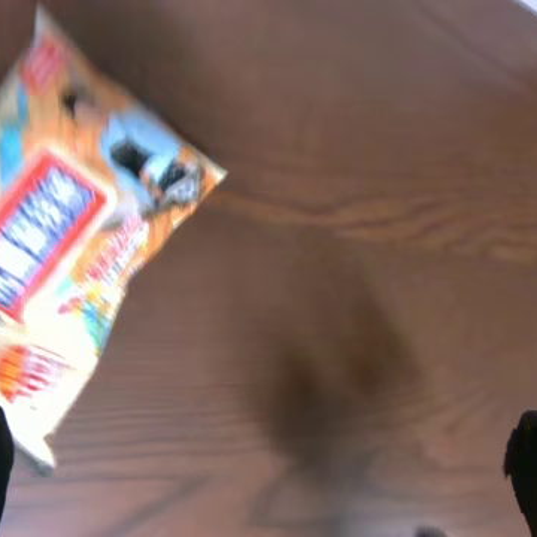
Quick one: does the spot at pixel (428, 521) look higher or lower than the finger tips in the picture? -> lower
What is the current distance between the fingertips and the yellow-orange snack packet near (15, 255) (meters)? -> roughly 0.204 meters
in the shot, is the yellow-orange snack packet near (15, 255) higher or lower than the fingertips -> higher
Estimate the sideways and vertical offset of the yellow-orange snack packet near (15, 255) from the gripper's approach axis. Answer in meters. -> 0.131 meters to the left, 0.031 meters down
